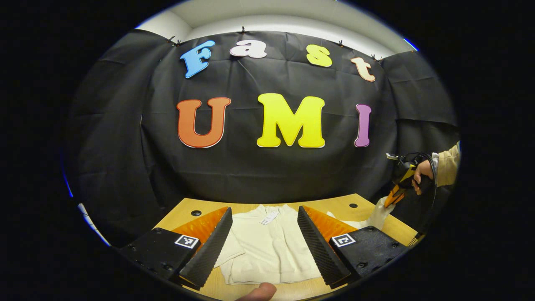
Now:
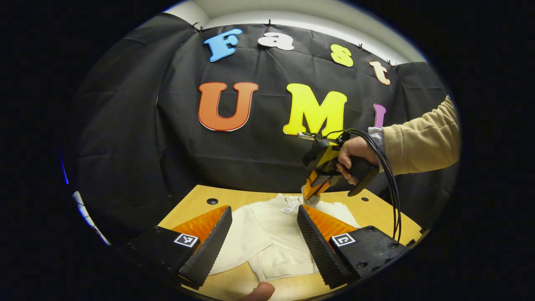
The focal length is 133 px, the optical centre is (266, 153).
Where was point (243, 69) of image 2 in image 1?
[217, 83]
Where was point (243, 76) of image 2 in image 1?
[216, 91]
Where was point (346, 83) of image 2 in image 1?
[324, 85]
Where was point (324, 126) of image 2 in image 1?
[300, 135]
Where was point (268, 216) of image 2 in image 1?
[245, 227]
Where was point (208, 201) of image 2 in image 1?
[192, 213]
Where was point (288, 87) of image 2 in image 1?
[259, 98]
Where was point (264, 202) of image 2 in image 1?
[245, 213]
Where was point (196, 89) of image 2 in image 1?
[174, 107]
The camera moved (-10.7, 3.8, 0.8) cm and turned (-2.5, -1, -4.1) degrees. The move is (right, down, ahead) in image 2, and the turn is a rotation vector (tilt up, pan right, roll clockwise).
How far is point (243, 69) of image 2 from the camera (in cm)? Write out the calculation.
Same point in image 1: (217, 83)
Lens distortion: too large to triangulate
Depth ≈ 57.2 cm
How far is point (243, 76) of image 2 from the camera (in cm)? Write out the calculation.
Same point in image 1: (216, 91)
Lens distortion: too large to triangulate
Depth ≈ 58.0 cm
